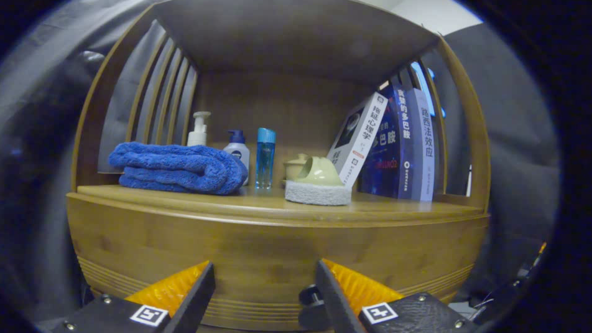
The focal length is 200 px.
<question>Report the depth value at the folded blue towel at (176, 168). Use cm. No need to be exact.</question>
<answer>The camera is 20cm from the folded blue towel at (176, 168).</answer>
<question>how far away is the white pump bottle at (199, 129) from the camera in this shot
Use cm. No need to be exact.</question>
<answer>Maybe 42cm.</answer>
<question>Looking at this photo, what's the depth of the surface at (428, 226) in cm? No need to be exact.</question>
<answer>About 16cm from the camera.</answer>
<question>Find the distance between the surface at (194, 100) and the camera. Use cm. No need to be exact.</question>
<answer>Maybe 49cm.</answer>
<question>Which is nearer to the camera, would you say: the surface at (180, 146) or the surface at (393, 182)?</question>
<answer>That's the surface at (180, 146).</answer>
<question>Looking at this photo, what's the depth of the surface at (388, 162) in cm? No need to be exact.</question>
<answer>About 39cm.</answer>
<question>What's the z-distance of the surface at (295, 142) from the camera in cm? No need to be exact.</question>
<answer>The depth is 53cm.</answer>
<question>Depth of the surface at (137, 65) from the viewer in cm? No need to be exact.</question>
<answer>Roughly 46cm.</answer>
